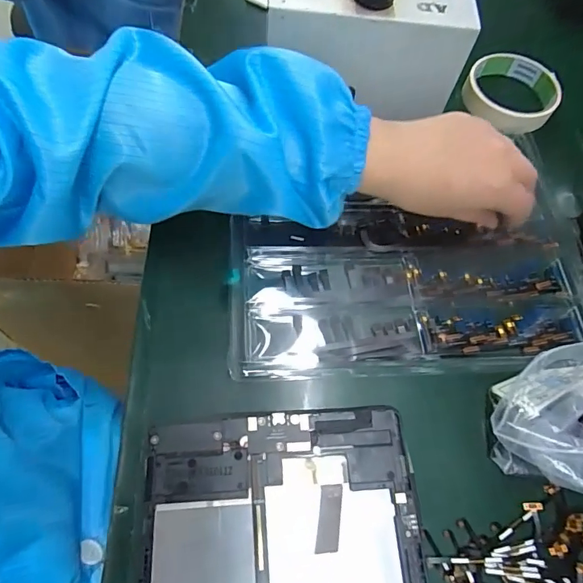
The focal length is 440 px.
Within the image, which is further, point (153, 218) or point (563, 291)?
point (563, 291)

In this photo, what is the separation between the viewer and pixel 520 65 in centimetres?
44.6

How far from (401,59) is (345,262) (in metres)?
0.168

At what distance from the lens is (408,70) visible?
362 millimetres

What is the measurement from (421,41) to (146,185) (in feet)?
0.761

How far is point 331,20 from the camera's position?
0.323m

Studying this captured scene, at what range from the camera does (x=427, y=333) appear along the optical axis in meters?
0.320

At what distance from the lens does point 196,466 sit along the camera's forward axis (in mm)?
251

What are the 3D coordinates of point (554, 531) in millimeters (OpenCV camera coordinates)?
(162, 148, 274)

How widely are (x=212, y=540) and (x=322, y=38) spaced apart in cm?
35.0

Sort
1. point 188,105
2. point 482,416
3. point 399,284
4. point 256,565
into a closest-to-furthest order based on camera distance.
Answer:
point 256,565, point 188,105, point 482,416, point 399,284

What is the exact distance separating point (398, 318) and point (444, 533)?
13.9 cm

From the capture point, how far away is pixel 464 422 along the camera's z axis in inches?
11.82

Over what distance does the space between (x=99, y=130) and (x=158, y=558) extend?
0.777 ft

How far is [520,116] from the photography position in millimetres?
406

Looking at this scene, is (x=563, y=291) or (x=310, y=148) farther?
(x=563, y=291)

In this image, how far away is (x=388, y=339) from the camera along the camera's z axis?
0.317 metres

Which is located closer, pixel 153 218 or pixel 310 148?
pixel 310 148

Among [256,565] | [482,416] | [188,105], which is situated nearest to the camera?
[256,565]

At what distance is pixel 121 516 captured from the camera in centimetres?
26.3

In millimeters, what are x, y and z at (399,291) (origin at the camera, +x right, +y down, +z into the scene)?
(81, 0, 335)

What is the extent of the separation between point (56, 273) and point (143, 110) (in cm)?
34.5

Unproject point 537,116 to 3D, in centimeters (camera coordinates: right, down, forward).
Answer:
(22.5, -16.1, 40.8)
